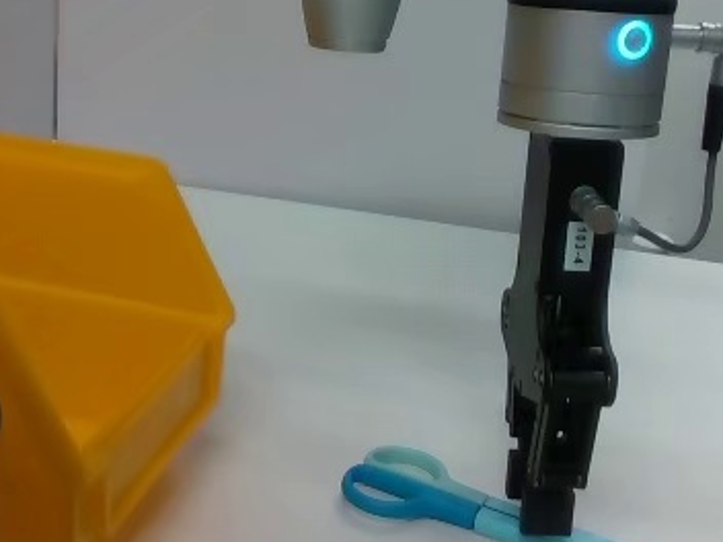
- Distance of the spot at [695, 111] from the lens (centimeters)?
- About 252.4 centimeters.
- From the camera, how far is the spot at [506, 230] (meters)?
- About 0.854 meters.
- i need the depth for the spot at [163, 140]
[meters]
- About 0.864 meters.
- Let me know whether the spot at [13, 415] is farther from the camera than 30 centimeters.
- Yes.
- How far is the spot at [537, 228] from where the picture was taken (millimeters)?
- About 406 millimeters.
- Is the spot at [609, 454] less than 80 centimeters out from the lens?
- Yes.
